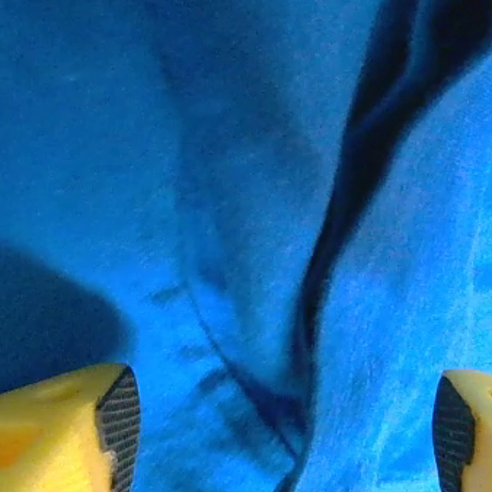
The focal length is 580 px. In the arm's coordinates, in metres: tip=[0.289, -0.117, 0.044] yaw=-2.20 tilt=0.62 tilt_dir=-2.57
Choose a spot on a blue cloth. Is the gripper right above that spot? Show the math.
Blue cloth: pixel (208, 111)
Going straight down, the gripper lands at: (214, 295)
Error right in the image ≈ 0.003 m
Error up in the image ≈ 0.038 m
Image right, in the arm's axes = (cos(yaw), sin(yaw)) = (cos(-2.20), sin(-2.20)) = (-0.589, -0.808)
Image up, in the arm's axes = (-sin(yaw), cos(yaw)) = (0.808, -0.589)
Move = error right × image right + error up × image up = 0.003 × (-0.589, -0.808) + 0.038 × (0.808, -0.589) = (0.029, -0.025) m
Target = tip + move = (0.289, -0.117) + (0.029, -0.025) = (0.318, -0.142) m
Length of the move = √(0.029² + (-0.025)²) = 0.038 m
Lined up (within 0.02 m)? 0.038 ≥ 0.02, so no
